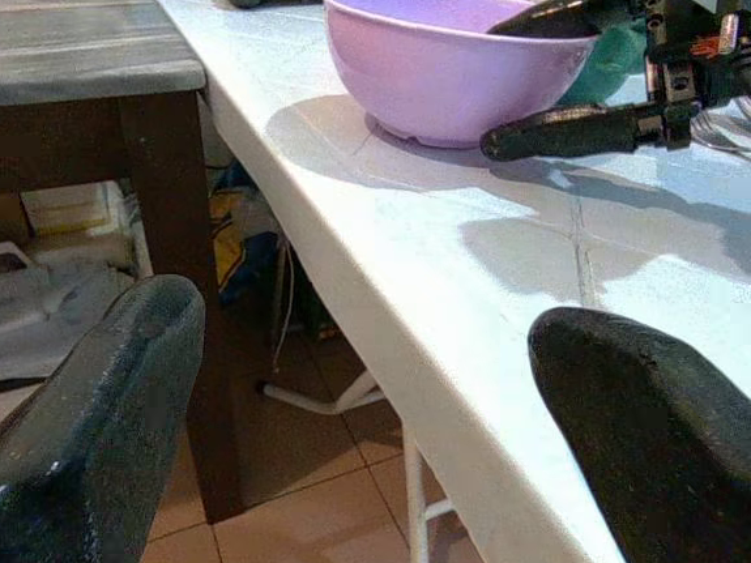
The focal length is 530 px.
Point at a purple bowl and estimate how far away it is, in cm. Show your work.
Pixel: (439, 80)
Endpoints: (331, 57), (575, 78)
Apparent size = √((575 - 331)² + (78 - 57)²) = 245 px
Physical size ≈ 12.0 cm
Depth = focal length · physical size / apparent size = 530 · 12.0 / 245 = 26.0 cm
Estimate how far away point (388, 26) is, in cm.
23.3
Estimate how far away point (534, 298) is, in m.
0.19
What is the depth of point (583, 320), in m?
0.09
